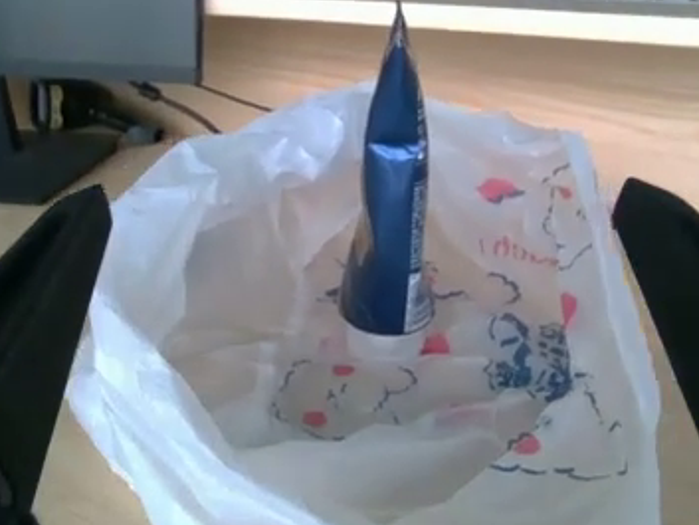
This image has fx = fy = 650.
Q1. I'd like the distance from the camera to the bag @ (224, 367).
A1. 35.5 cm or so.

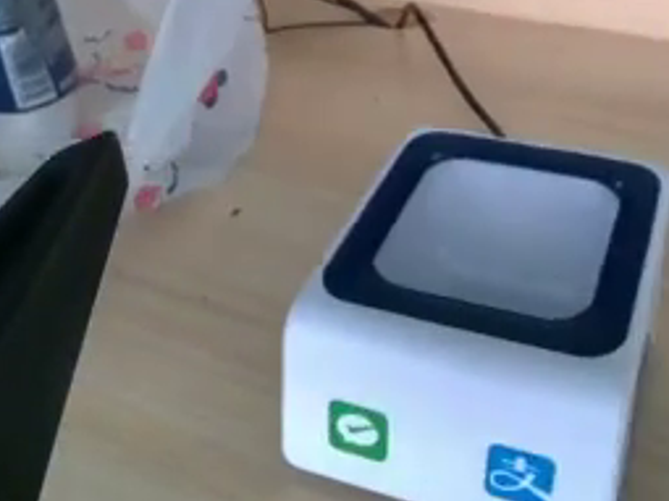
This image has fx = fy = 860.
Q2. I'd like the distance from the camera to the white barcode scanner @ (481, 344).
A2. 22.8 cm or so.

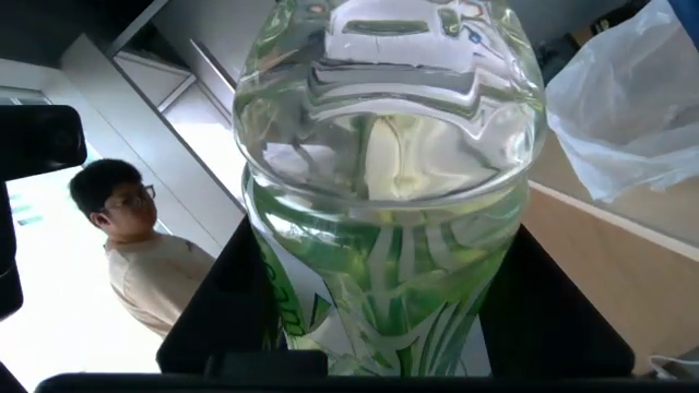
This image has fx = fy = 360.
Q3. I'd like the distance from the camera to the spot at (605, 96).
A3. 46.8 cm or so.

